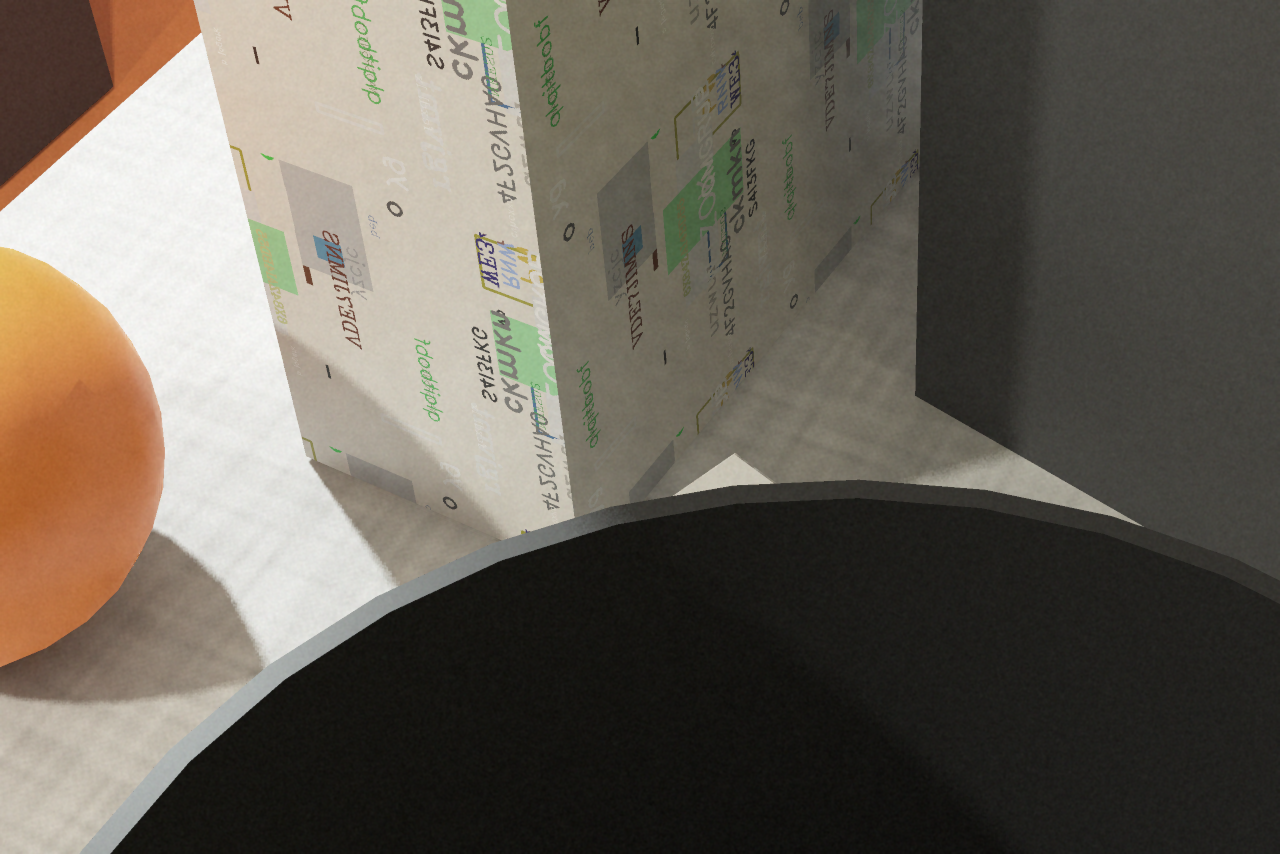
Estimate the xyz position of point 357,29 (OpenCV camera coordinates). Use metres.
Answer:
(-0.041, -0.057, 0.328)

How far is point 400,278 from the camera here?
0.362m

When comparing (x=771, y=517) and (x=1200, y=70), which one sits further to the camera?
(x=1200, y=70)

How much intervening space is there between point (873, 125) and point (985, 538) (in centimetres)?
17.9

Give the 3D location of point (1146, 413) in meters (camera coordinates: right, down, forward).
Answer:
(0.082, -0.002, 0.372)

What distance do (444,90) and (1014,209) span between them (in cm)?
9.8

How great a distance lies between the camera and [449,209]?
0.344 m

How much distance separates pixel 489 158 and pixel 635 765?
92 mm

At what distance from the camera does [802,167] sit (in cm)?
41.1

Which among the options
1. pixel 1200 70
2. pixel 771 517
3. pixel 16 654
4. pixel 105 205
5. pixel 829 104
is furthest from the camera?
pixel 105 205

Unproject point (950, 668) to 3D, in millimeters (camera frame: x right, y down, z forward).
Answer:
(39, 30, 285)

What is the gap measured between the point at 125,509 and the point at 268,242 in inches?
1.97

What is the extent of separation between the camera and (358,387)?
389 mm

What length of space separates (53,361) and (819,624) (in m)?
0.137

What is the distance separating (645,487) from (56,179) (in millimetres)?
160

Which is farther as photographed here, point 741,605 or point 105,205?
point 105,205

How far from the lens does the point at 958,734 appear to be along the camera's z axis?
0.963ft

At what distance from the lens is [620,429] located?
0.382m

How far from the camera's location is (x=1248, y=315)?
342mm

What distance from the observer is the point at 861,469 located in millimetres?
403

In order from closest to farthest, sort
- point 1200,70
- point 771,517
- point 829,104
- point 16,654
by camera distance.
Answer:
point 771,517 < point 1200,70 < point 16,654 < point 829,104

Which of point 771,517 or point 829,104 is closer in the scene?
point 771,517

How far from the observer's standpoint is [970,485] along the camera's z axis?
1.307ft
